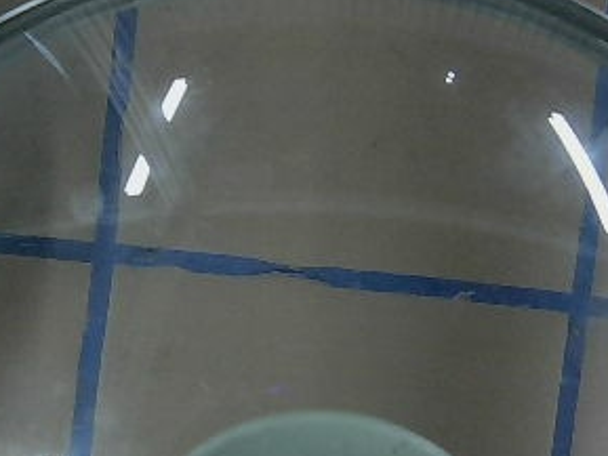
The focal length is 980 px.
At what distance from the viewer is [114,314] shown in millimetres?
451

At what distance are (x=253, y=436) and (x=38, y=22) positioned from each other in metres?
0.094

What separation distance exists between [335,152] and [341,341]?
0.105m

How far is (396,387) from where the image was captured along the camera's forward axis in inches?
18.81

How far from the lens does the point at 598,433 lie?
0.492 metres

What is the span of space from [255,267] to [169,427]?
0.085 m

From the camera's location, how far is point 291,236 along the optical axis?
466 mm

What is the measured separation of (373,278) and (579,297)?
103mm

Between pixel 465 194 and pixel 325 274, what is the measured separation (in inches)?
2.99

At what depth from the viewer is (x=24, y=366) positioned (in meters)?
0.426

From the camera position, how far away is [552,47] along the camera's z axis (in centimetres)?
20.7

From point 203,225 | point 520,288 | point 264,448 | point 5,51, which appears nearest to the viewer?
point 264,448

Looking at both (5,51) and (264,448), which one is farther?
(5,51)

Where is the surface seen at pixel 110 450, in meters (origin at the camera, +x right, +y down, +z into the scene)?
(-0.088, 0.102, 0.442)

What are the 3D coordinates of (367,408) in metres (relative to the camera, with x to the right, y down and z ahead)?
(0.030, 0.088, 0.476)

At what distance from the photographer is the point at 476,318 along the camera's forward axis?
48.2 centimetres

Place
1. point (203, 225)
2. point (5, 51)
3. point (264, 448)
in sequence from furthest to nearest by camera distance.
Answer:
1. point (203, 225)
2. point (5, 51)
3. point (264, 448)

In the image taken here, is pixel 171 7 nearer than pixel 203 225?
Yes

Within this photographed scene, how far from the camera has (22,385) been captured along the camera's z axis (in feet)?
1.387

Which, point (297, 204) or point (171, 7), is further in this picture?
point (297, 204)

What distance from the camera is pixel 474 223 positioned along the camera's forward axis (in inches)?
18.76

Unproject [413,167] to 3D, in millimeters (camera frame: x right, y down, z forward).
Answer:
(48, -27, 434)

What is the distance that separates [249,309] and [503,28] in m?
0.280
